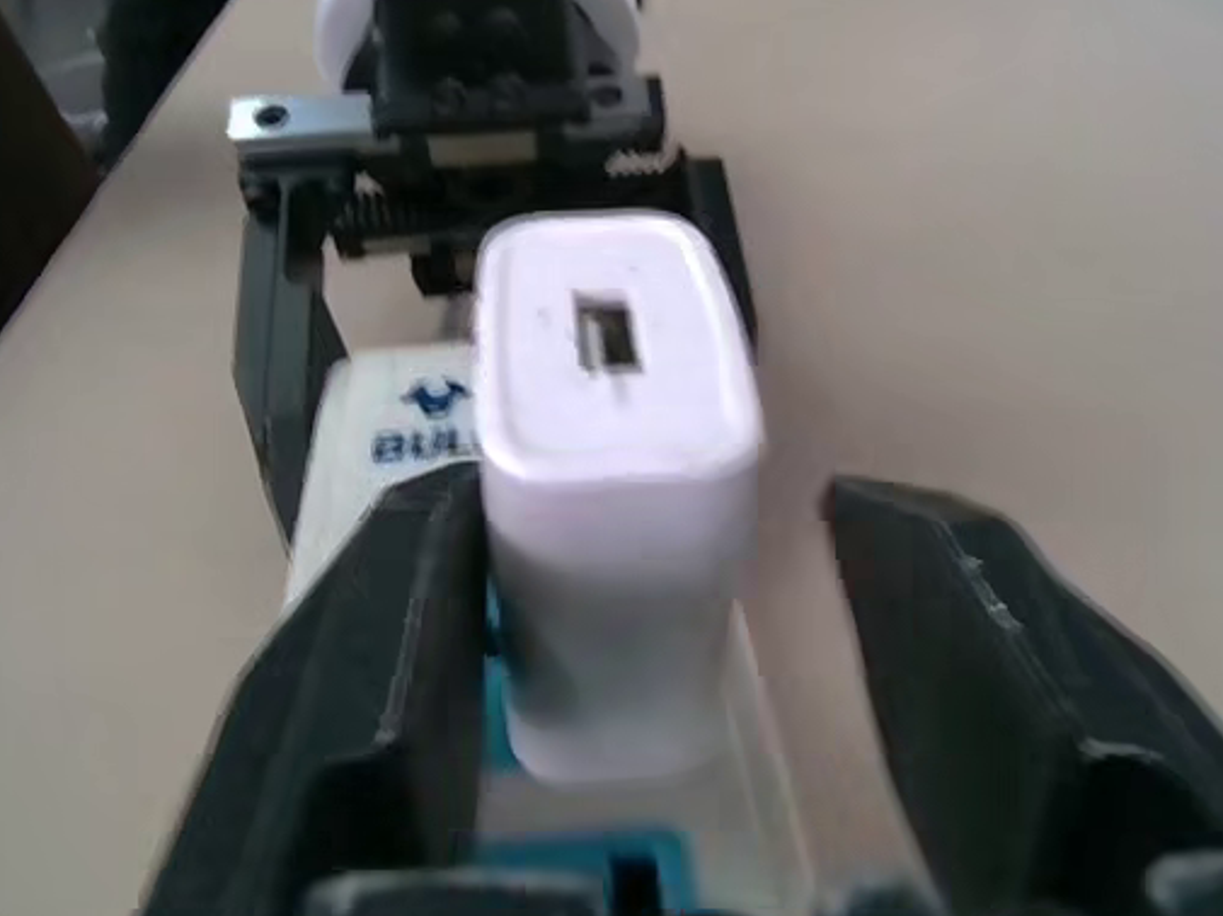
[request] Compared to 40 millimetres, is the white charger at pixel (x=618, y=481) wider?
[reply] no
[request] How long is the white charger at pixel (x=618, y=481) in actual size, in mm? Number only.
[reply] 62
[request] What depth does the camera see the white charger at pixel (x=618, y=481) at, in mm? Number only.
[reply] 77
